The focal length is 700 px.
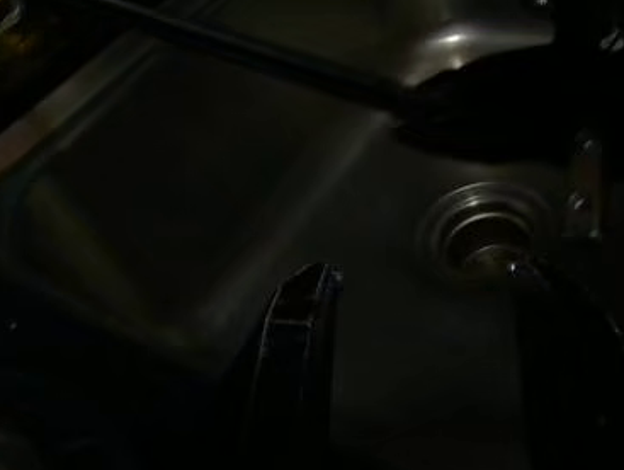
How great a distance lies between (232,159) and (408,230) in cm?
13.8

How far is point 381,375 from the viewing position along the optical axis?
16.94 inches

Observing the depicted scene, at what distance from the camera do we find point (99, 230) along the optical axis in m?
0.42

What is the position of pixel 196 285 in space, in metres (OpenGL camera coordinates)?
(-0.078, -0.034, -0.484)

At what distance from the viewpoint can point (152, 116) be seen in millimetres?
441

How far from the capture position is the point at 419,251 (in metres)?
0.49

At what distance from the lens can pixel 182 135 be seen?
45.9 cm

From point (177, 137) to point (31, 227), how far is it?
112 millimetres

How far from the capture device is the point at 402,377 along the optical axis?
16.76 inches

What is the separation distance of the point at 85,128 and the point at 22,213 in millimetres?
63

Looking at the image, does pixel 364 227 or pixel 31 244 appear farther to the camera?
pixel 364 227

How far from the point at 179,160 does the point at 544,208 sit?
0.26 meters

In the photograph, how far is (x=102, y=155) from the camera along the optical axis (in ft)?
1.38

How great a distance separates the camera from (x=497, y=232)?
484 millimetres

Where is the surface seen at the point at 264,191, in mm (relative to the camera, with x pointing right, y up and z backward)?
(-35, 33, -522)

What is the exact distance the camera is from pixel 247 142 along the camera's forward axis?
1.649ft

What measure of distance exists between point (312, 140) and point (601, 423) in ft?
1.60

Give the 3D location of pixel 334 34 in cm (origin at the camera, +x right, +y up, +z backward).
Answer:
(1.8, 16.5, -56.2)

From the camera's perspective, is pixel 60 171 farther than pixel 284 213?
No

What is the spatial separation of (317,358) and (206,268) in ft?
1.34
